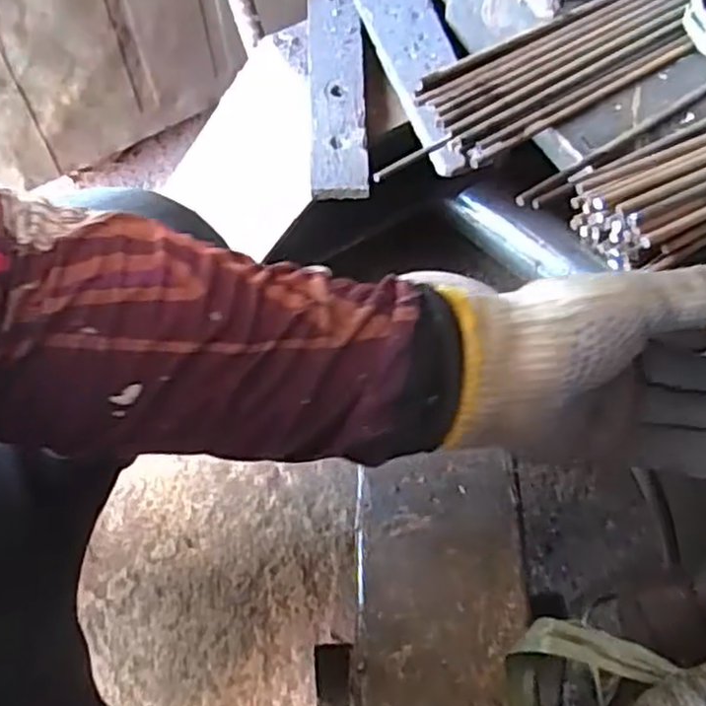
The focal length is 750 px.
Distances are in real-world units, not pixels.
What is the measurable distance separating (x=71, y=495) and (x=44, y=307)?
150mm

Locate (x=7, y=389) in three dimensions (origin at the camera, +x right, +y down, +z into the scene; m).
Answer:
(-0.133, 0.014, 0.291)

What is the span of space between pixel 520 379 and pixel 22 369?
0.199 m

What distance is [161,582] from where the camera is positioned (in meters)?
0.724

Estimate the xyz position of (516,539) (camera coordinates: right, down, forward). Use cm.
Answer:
(9.4, 10.6, 44.0)

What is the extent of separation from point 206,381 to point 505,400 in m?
0.125

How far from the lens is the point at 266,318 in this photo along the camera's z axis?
0.304 meters

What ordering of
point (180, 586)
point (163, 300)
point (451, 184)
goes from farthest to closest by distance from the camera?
point (451, 184), point (180, 586), point (163, 300)

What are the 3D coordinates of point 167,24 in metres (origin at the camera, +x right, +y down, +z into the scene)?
(-0.196, -0.347, 0.760)

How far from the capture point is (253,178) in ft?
2.640

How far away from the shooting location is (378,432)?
0.310 metres

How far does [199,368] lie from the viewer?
0.974ft

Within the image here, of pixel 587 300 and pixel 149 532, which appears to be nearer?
pixel 587 300

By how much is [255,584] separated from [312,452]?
0.442 m

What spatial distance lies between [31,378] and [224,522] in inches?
18.85

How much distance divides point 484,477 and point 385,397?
0.171 meters

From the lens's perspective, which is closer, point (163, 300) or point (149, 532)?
point (163, 300)

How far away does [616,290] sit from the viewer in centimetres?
31.7

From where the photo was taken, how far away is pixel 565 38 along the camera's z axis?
436 millimetres

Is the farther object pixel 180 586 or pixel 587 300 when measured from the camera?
pixel 180 586

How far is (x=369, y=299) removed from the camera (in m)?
0.320

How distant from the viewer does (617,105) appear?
424mm

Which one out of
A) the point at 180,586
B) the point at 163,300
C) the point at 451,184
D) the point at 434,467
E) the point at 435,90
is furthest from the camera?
the point at 451,184
